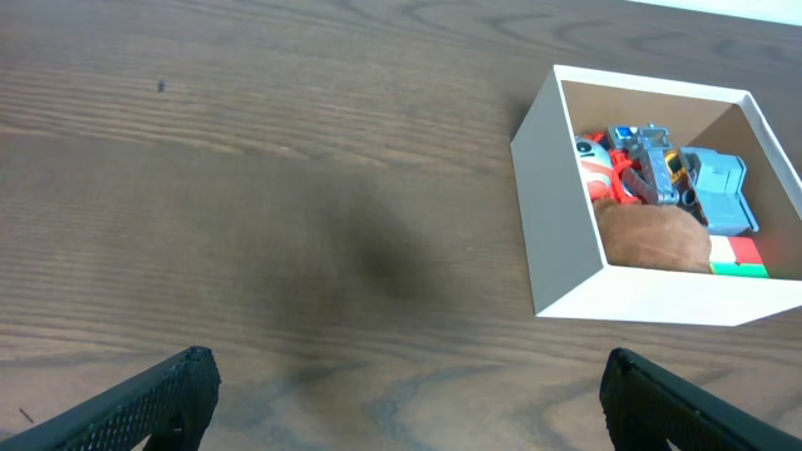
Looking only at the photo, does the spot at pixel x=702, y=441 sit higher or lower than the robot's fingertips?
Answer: Lower.
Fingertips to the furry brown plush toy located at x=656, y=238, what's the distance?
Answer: 0.258 metres.
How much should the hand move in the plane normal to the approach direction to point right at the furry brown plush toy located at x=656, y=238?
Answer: Right by 0.176 metres, down by 0.060 metres.
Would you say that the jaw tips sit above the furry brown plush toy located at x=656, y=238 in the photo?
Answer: No.
